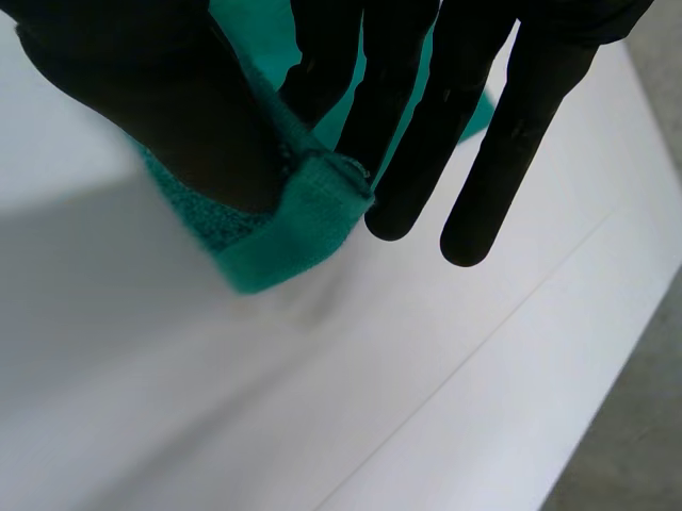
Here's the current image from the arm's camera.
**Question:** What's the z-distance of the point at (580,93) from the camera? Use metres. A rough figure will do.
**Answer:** 0.48 m.

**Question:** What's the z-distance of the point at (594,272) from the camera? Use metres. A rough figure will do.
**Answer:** 0.42 m.

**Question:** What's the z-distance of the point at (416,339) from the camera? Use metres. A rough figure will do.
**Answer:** 0.26 m.

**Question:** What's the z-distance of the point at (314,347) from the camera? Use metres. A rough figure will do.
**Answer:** 0.22 m.

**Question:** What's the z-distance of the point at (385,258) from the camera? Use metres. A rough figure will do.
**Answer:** 0.26 m.

